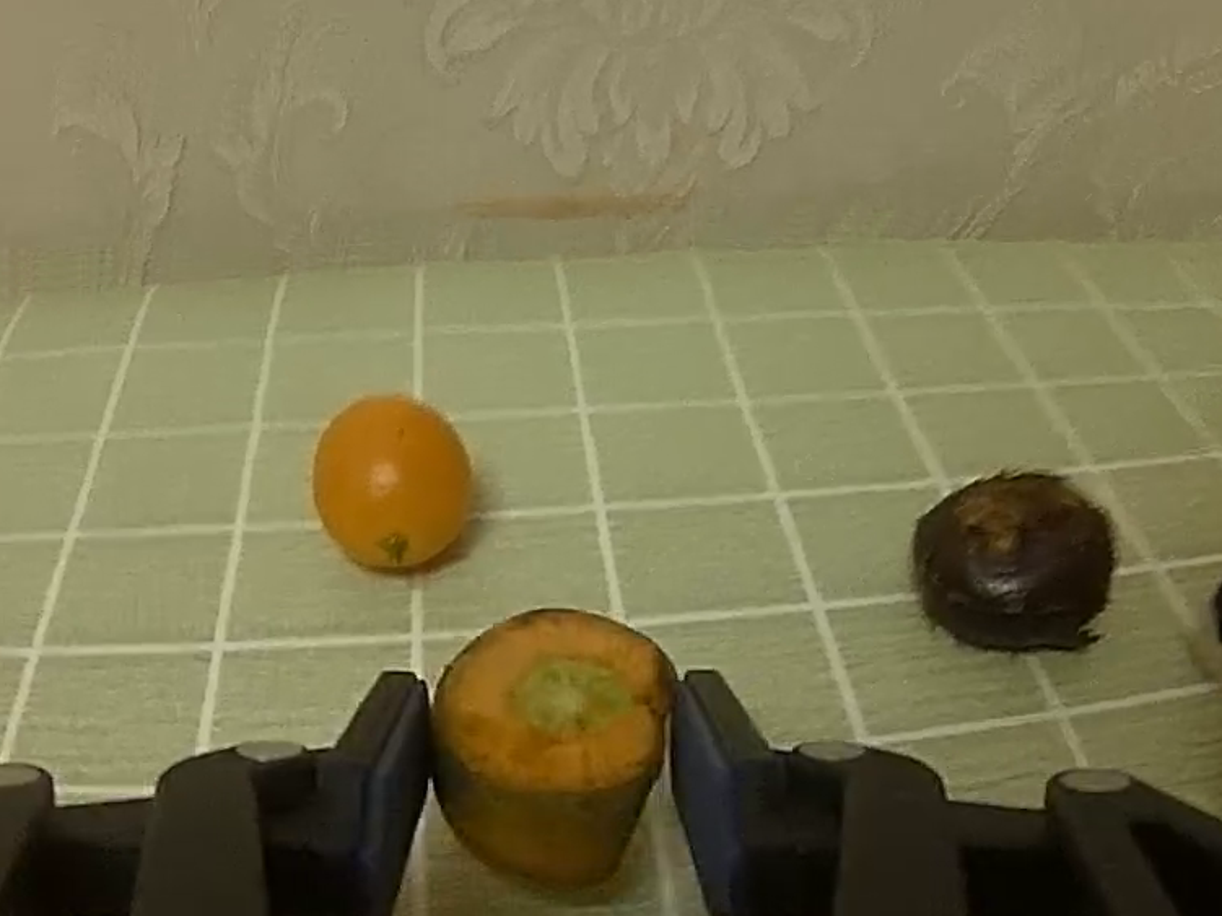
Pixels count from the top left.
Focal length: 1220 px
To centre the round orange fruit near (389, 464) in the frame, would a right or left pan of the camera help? Left
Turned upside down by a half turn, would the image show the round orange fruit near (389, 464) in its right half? Yes
